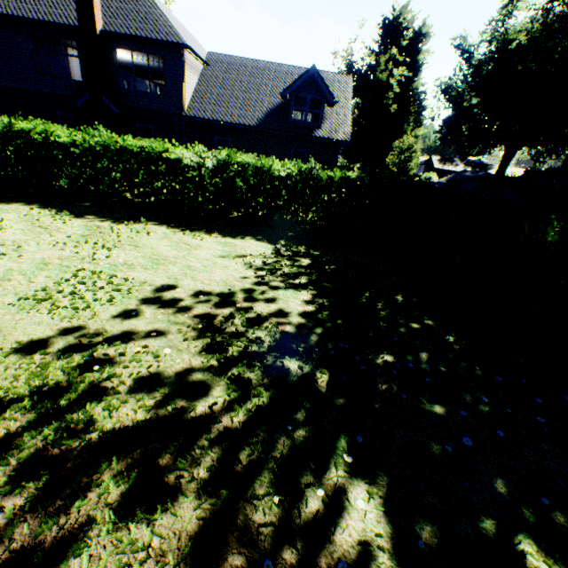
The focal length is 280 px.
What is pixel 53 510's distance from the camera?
2383 mm

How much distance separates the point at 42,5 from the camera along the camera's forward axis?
16.3 meters

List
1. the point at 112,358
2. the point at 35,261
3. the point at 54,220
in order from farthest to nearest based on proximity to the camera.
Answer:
1. the point at 54,220
2. the point at 35,261
3. the point at 112,358

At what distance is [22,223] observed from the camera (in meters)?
8.06

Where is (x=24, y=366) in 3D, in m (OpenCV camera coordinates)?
(-3.42, 1.09, 3.74)

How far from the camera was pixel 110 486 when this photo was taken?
2.60 meters

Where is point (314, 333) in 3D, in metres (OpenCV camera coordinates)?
(0.55, 0.88, 5.08)

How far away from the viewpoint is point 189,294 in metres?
5.71

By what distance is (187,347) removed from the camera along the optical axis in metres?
4.31

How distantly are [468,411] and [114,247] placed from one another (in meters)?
8.13

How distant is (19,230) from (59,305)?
4670 millimetres

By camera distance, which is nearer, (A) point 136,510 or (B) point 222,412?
(A) point 136,510

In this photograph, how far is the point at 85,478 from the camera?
2633 mm

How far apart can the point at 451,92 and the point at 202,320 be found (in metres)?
66.5

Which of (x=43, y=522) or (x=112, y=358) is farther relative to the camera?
(x=112, y=358)

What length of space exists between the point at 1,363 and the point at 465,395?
6.47 m

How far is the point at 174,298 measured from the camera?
18.1 feet

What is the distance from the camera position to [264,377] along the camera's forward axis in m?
3.91

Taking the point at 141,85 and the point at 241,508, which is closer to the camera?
the point at 241,508

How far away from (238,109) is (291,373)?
19.1 metres

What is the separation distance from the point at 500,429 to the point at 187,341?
4523mm

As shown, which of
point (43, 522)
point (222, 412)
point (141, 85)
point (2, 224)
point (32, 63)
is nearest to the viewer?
point (43, 522)

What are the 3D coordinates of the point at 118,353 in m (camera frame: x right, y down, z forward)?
(-2.37, 1.00, 4.07)
